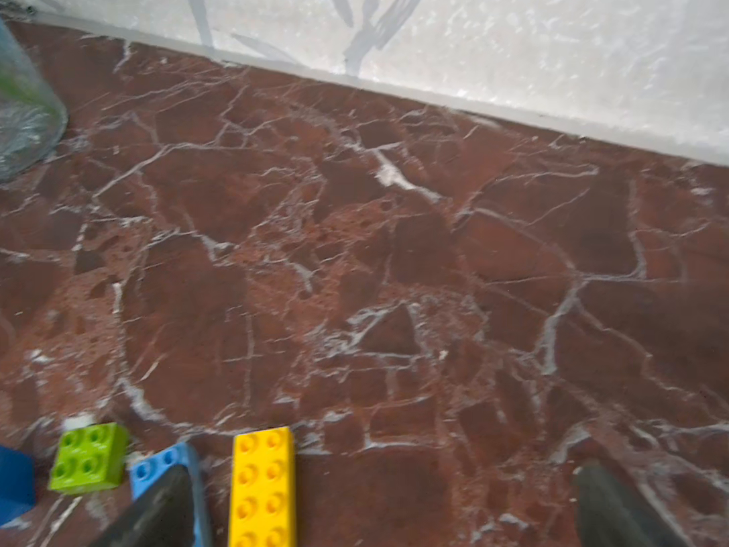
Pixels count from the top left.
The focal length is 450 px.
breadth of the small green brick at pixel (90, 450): 39 mm.
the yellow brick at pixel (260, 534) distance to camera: 247 mm.
